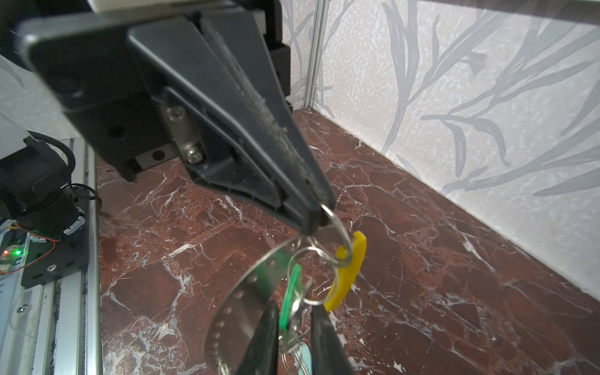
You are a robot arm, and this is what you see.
<question>Give me the depth of the spot at pixel 210,17. Answer in cm. Roughly is fine. Number only.</question>
<answer>8</answer>
<question>Could you figure out which of the spot at pixel 428,65 and the spot at pixel 468,347 is farther away?</question>
<answer>spot at pixel 428,65</answer>
<question>Please tell me the depth of the spot at pixel 358,97 as seen from the camera. Answer in cm. Roughly is fine. Number only.</question>
<answer>72</answer>
<question>Do you think the spot at pixel 327,13 or the spot at pixel 512,107 is closer to the camera?</question>
<answer>spot at pixel 512,107</answer>
<question>How far into the scene is the spot at pixel 391,222, counting from the camera (cm)? Roughly is fine. Number only.</question>
<answer>46</answer>
<question>What distance separates the spot at pixel 468,347 from the spot at pixel 327,13 (cm)? Roughly is fine. Number only.</question>
<answer>89</answer>
<question>how far the spot at pixel 512,107 from the spot at pixel 358,97
Answer in cm. Roughly is fine. Number only.</question>
<answer>39</answer>
